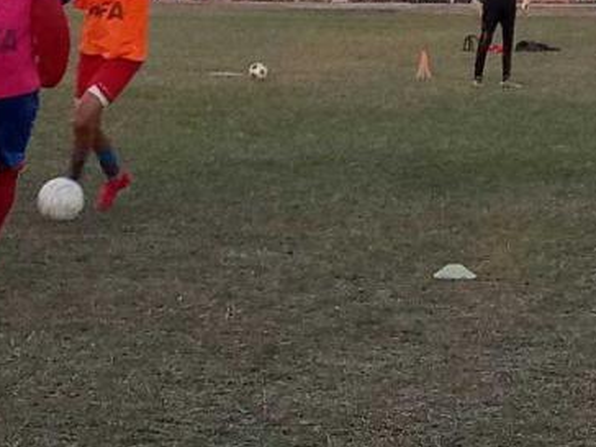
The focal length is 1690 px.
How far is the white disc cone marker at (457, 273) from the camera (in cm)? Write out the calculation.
Edge pixels: (433, 273), (475, 273)
True size across the view ≈ 20.4 cm
Apparent size = 475 - 433 = 42 px
Distance from the camera = focal length · true size / apparent size = 1690 · 20.4 / 42 = 820.9 cm
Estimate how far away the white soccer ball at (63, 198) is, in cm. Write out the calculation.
Edge pixels: (36, 198), (85, 198)
True size across the view ≈ 27.4 cm
Apparent size = 85 - 36 = 49 px
Distance from the camera = focal length · true size / apparent size = 1690 · 27.4 / 49 = 945.0 cm
